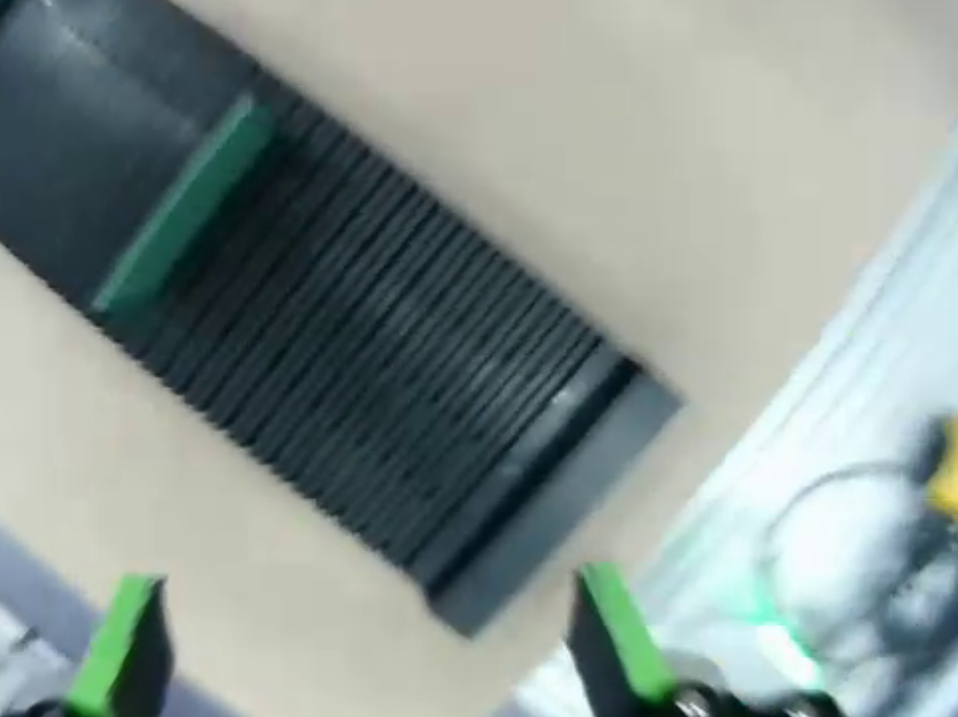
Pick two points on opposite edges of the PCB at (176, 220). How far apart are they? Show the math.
Actual size ≈ 12.8 cm
Opposite edges: (106, 313), (263, 105)
Size in pixels = √((263 - 106)² + (313 - 105)²) = 261 px
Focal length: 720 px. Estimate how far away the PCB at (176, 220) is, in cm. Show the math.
Depth = focal length × actual size / size in pixels = 720 × 12.8 / 261 = 35.3 cm
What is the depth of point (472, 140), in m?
0.38
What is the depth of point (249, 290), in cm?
38.3
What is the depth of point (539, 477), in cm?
37.2
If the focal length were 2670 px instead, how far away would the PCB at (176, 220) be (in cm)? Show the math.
Depth = focal length × actual size / size in pixels = 2670 × 12.8 / 261 = 130.9 cm
